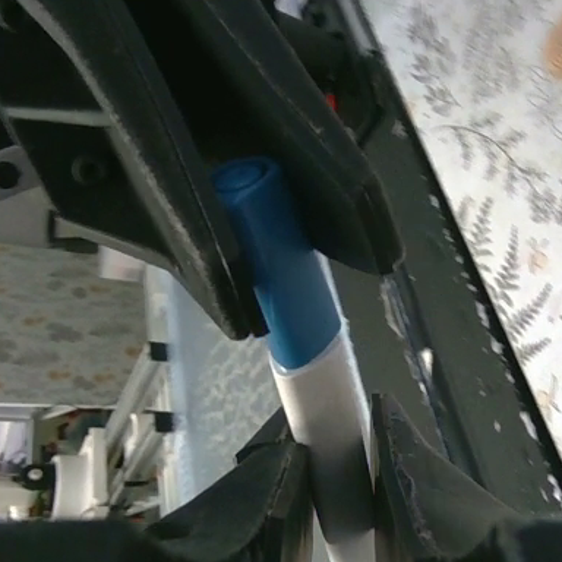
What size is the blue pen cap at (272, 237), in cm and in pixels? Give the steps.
True span: about 3.3 cm
Edge pixels: (246, 159), (314, 357)
Span in the image = sqrt((314 - 246)^2 + (357 - 159)^2) = 209 px
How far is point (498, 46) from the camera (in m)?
0.379
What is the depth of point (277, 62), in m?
0.082
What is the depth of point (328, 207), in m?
0.081
